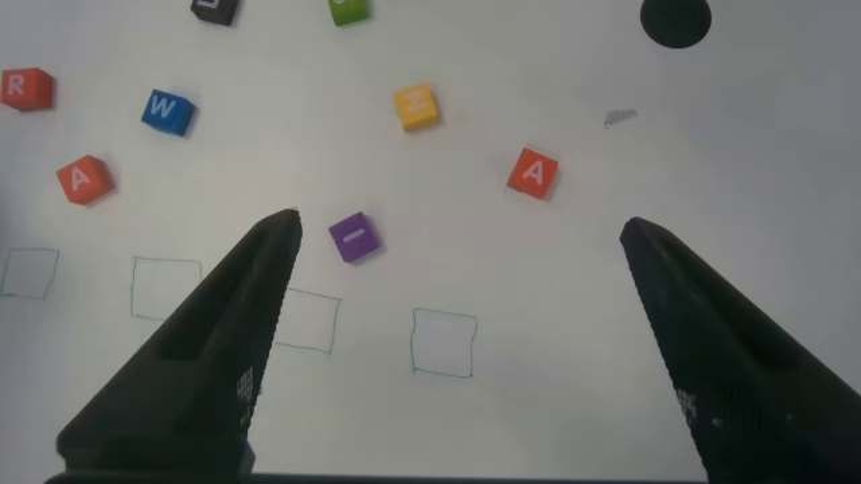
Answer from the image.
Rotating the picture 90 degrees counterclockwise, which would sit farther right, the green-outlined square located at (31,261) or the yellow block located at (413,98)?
the green-outlined square
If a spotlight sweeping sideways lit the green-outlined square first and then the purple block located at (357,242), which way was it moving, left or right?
right
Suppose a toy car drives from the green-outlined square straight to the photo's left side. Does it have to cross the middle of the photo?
no
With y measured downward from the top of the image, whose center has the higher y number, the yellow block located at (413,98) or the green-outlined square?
the green-outlined square
